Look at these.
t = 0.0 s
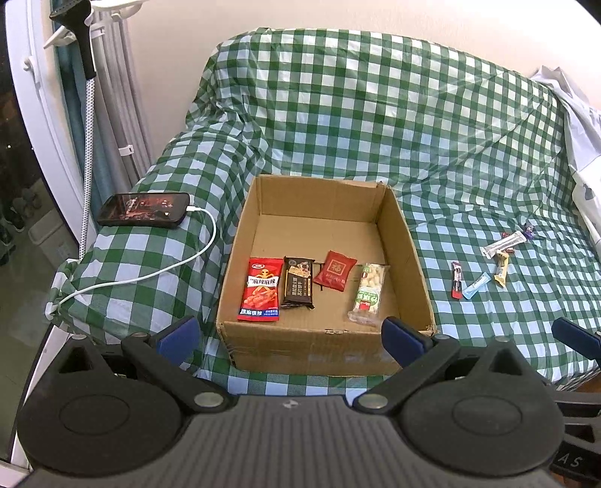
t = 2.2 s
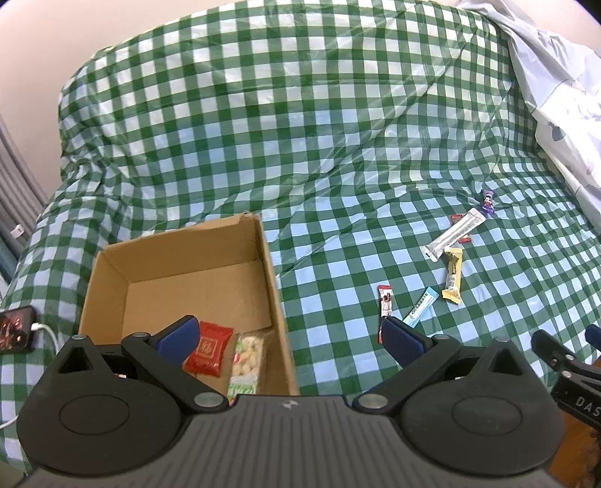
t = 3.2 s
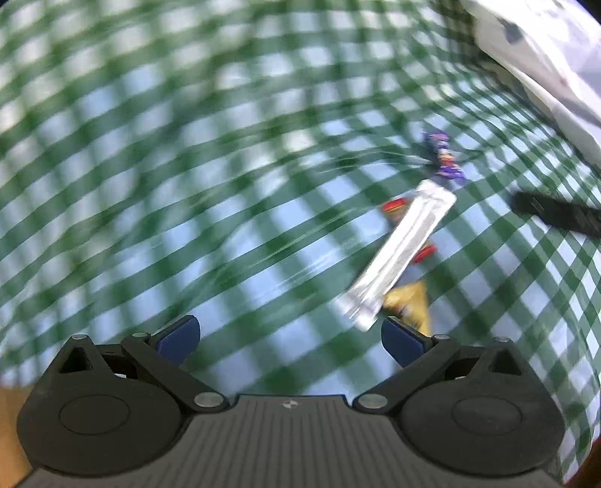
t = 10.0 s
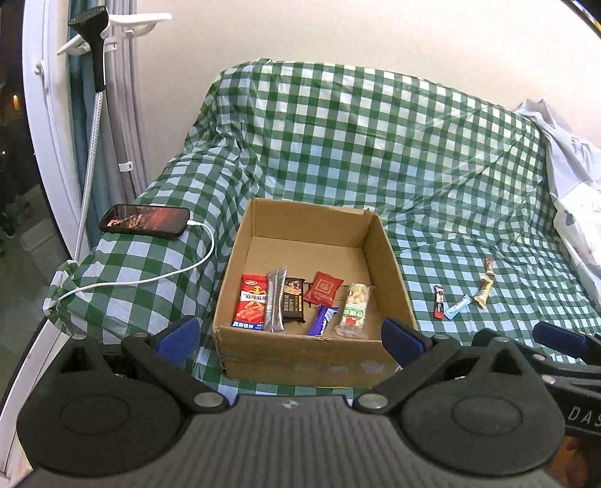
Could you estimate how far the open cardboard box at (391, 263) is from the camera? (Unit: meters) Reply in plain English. I'd say 0.474 m.
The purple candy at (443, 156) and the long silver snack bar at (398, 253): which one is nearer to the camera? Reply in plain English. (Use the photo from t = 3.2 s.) The long silver snack bar is in front.
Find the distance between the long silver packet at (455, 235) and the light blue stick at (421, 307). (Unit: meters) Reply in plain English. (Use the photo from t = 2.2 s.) About 0.177 m.
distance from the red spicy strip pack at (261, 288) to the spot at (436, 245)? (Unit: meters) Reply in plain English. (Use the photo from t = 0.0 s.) It's about 0.419 m.
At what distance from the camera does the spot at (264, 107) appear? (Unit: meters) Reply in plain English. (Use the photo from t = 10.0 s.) Close to 0.726 m.
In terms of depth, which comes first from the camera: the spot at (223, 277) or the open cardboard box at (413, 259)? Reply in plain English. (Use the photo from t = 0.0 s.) The open cardboard box at (413, 259) is in front.
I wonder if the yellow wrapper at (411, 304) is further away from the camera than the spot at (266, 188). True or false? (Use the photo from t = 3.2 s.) false
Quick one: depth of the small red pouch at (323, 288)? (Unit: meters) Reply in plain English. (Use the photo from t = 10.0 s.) That's 0.525 m.
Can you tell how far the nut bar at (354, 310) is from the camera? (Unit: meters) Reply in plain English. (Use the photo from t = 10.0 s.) 0.463 m.
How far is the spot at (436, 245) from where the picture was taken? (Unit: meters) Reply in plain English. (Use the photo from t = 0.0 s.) Roughly 0.595 m from the viewpoint.
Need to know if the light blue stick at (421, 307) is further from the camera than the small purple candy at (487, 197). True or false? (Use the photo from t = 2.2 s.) false
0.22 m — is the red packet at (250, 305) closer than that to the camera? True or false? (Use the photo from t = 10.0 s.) false
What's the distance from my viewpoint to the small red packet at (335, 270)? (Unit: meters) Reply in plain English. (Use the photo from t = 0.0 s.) Maybe 0.494 m.
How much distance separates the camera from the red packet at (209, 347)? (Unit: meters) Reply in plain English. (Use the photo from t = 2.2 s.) It's about 0.366 m away.
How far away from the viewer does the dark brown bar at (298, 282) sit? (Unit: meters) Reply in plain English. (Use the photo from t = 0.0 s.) I'd say 0.465 m.
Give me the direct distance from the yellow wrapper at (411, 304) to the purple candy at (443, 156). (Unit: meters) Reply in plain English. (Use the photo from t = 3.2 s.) 0.196 m or so.
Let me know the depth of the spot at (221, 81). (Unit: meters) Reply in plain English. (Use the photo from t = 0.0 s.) Roughly 0.650 m from the viewpoint.
